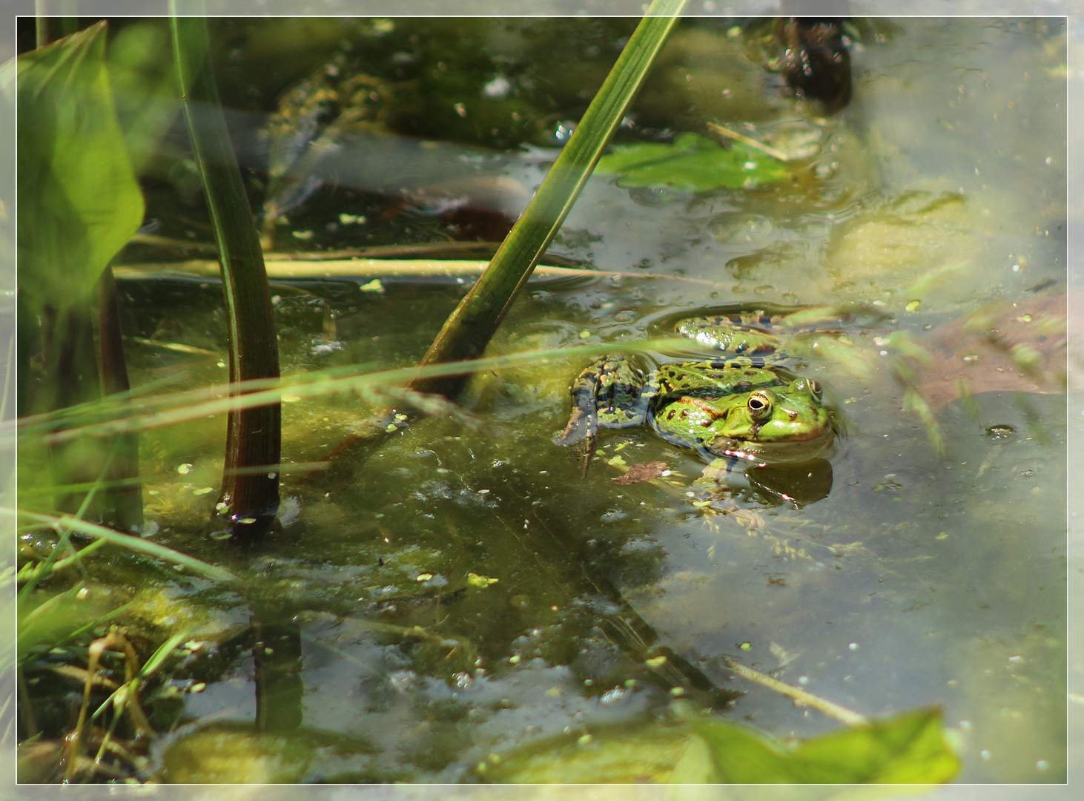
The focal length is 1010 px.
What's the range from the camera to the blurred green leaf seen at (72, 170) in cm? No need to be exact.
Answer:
around 26 cm
